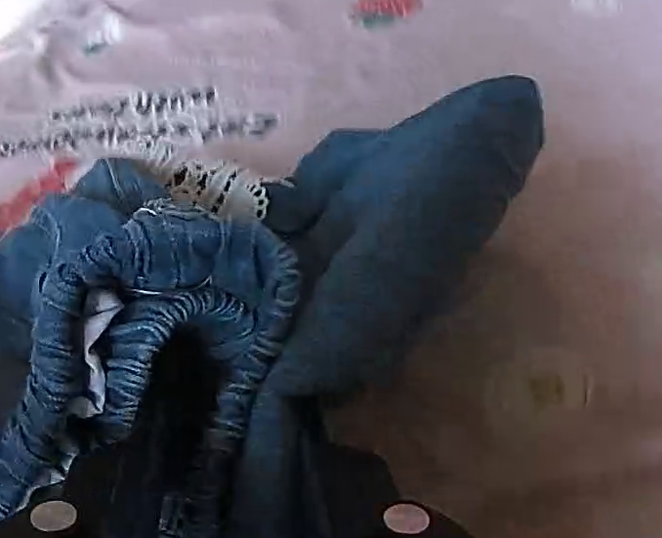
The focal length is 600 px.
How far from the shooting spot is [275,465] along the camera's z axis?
0.371 feet

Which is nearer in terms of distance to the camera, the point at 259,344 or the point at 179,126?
the point at 259,344

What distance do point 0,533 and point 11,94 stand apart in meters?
0.583

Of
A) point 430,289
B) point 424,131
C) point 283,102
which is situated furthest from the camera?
point 283,102

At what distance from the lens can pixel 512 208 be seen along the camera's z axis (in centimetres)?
24.1

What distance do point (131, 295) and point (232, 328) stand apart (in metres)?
0.021

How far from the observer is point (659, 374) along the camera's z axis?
168mm

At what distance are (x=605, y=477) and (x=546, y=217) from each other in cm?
11.4

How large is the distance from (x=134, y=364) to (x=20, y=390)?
0.039 m

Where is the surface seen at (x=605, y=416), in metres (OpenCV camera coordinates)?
(0.084, 0.044, 0.164)

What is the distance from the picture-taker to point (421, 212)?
130mm

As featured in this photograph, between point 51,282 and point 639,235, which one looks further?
point 639,235

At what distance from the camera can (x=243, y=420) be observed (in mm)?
114

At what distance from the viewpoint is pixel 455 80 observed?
0.314 meters

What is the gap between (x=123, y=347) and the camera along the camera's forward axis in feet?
0.354

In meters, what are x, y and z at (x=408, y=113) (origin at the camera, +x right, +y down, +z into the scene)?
(0.042, -0.080, 0.306)

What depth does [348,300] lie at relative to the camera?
0.122 m

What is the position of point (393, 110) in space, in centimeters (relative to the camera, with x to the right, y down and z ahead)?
(3.5, -8.3, 31.1)

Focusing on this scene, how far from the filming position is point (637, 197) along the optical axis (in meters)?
0.224

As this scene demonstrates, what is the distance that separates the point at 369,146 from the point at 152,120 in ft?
0.856

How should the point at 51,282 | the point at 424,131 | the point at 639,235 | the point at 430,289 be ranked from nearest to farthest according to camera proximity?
the point at 51,282
the point at 430,289
the point at 424,131
the point at 639,235

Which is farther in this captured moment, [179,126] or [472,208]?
[179,126]

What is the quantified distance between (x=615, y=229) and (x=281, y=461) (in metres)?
0.167
